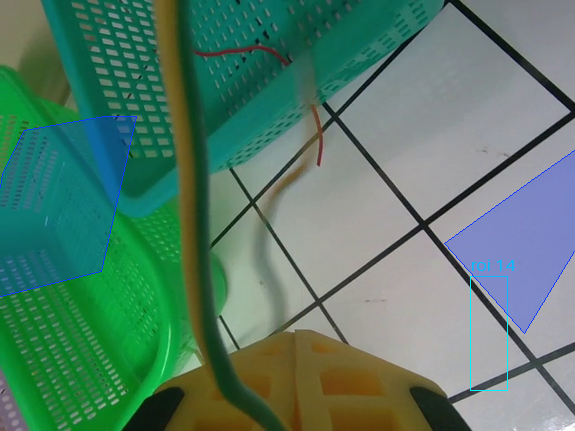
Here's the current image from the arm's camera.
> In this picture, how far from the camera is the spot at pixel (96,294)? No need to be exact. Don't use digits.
Four hundred forty millimetres.
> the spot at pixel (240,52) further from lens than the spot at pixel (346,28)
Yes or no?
Yes.
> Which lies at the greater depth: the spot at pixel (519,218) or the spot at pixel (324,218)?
The spot at pixel (324,218).
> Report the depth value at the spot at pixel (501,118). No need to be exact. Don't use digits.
Two hundred four millimetres.
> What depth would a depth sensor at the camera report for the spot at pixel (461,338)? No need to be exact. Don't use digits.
Two hundred twenty-two millimetres.
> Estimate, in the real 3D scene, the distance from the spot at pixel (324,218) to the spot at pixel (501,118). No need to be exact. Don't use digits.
One hundred thirty millimetres.
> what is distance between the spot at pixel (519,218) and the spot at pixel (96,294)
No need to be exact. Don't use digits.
Four hundred fifty-one millimetres.
